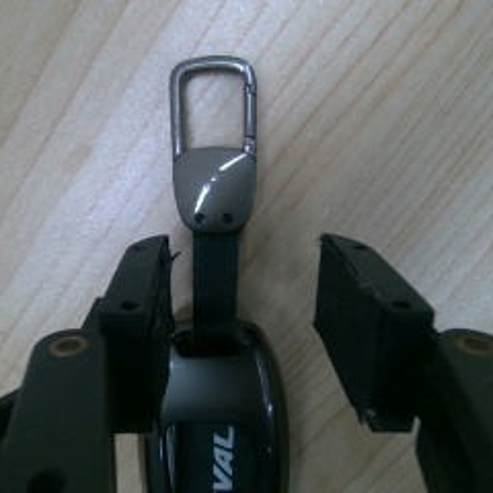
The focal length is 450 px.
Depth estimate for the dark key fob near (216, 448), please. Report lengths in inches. 3.9 inches
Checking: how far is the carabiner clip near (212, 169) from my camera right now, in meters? 0.111 meters
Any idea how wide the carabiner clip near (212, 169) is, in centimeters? 2.1 centimeters
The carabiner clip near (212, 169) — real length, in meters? 0.044 meters
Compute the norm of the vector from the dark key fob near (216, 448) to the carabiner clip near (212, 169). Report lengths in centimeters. 6.5 centimeters
